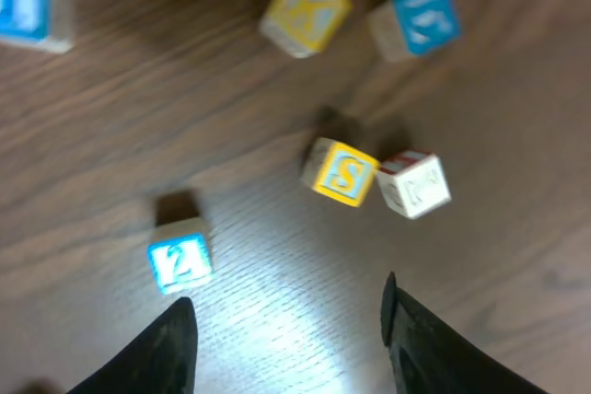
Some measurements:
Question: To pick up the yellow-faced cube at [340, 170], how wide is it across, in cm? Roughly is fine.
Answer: 4

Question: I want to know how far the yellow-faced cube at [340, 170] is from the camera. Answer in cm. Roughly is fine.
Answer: 20

